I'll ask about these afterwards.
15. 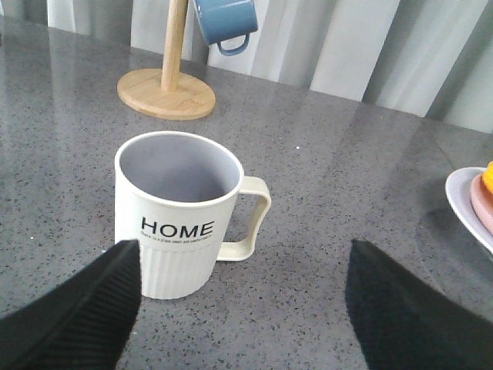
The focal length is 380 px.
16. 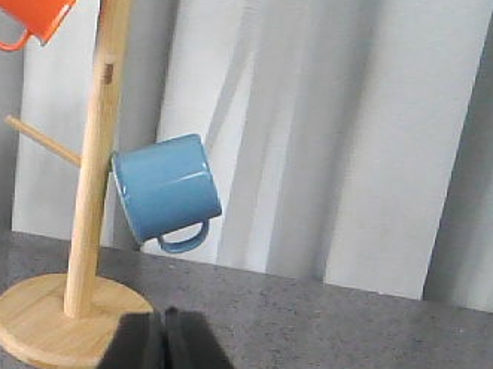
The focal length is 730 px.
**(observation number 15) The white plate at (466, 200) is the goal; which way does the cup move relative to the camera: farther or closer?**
farther

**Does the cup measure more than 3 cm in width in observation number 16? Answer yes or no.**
yes

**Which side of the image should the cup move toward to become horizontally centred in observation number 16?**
right

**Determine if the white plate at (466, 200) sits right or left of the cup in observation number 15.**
right

